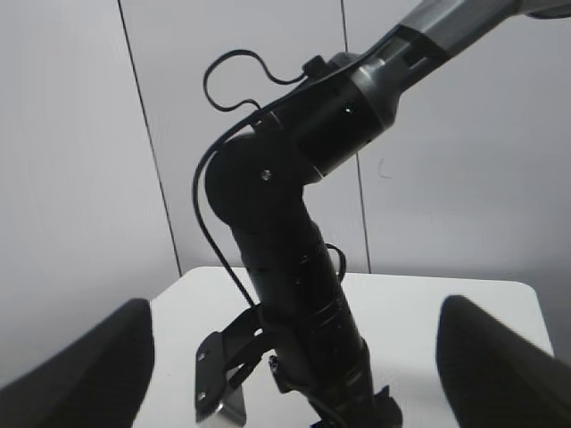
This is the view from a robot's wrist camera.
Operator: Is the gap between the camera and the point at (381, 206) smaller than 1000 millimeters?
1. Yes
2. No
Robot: 1
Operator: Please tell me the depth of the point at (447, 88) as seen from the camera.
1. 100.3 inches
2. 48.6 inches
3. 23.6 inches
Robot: 3
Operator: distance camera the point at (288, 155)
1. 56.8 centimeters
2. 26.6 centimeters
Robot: 2
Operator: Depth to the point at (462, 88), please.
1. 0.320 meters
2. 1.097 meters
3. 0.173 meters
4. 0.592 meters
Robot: 4
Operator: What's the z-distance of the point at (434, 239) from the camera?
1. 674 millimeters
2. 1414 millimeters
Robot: 1
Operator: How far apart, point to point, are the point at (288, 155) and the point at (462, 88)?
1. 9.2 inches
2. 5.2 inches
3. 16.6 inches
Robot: 3
